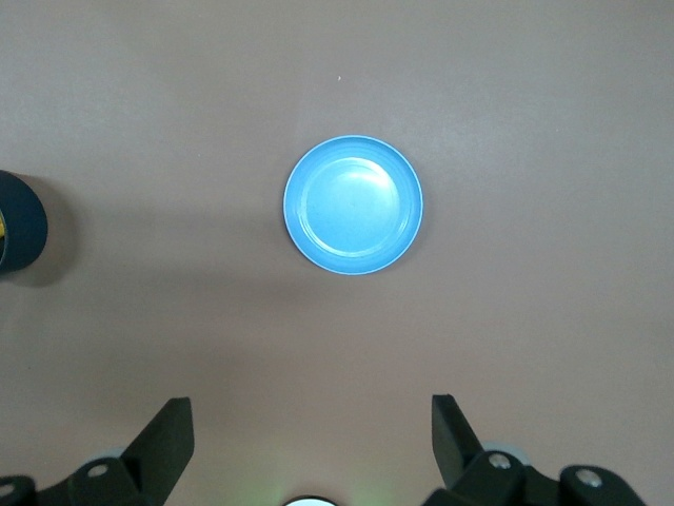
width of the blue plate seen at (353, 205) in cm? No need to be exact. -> 20 cm.
